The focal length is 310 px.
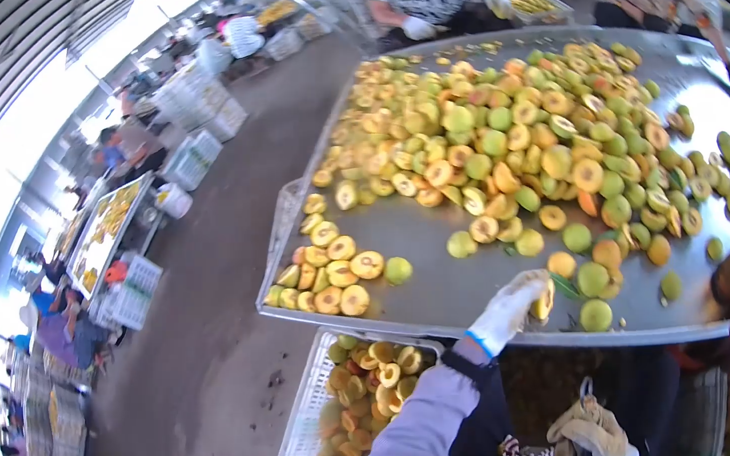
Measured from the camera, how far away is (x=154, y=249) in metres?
2.295

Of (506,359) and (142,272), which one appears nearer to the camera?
(506,359)

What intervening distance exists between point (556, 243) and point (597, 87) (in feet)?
1.448

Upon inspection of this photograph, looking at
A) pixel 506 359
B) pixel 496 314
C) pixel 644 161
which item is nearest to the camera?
pixel 496 314

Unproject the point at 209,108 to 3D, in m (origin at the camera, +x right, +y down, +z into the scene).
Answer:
(-1.407, -1.097, 2.391)

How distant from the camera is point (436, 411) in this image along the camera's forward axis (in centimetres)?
31.5

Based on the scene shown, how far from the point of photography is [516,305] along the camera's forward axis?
14.02 inches

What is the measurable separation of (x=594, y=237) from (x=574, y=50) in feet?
2.361

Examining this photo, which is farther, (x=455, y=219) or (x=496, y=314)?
(x=455, y=219)

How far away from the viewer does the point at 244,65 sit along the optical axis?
407.9 cm

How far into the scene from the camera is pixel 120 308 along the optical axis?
5.334ft

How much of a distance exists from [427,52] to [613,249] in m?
1.031

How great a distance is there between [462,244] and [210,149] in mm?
2572

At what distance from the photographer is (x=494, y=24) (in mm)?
1083

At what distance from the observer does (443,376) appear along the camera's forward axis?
1.118 ft

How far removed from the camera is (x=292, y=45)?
11.054ft

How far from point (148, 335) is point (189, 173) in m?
1.373

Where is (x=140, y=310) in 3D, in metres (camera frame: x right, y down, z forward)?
(-1.658, 0.607, 1.771)

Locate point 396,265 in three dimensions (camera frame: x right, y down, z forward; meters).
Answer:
(0.065, 0.078, 0.634)

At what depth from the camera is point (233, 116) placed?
259.9 centimetres

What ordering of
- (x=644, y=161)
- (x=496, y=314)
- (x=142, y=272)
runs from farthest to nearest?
(x=142, y=272) > (x=644, y=161) > (x=496, y=314)

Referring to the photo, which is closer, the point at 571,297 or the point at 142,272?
the point at 571,297

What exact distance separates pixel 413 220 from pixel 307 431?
0.674 m
